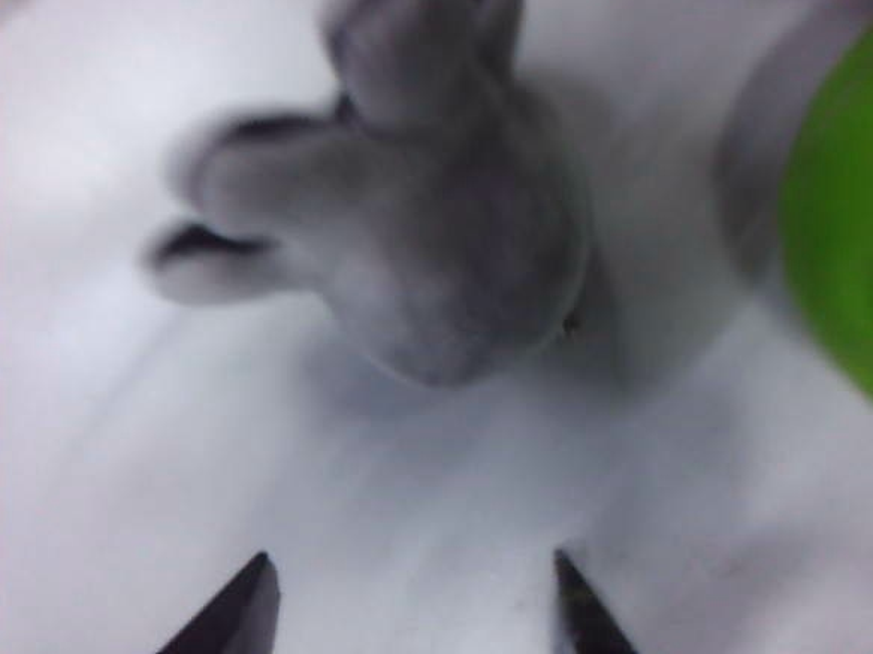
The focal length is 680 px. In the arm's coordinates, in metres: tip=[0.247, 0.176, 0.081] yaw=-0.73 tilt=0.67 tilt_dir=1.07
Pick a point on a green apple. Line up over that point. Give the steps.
Green apple: at (863, 191)
Where the gripper would land: (480, 487)
Gap right in the image: about 0.059 m
Gap up in the image: about 0.051 m
Image right, in the arm's axes = (cos(yaw), sin(yaw)) = (cos(-0.73), sin(-0.73)) = (0.745, -0.667)
Image up, in the arm's axes = (-sin(yaw), cos(yaw)) = (0.667, 0.745)
Move = gap right * image right + gap up * image up = 0.059 * (0.745, -0.667) + 0.051 * (0.667, 0.745) = (0.078, -0.001) m
New position = tip + move = (0.247, 0.176) + (0.078, -0.001) = (0.325, 0.175) m
Distance to move = sqrt(0.078^2 + (-0.001)^2) = 0.078 m
Lined up already (within 0.02 m)? 0.078 >= 0.02, so no
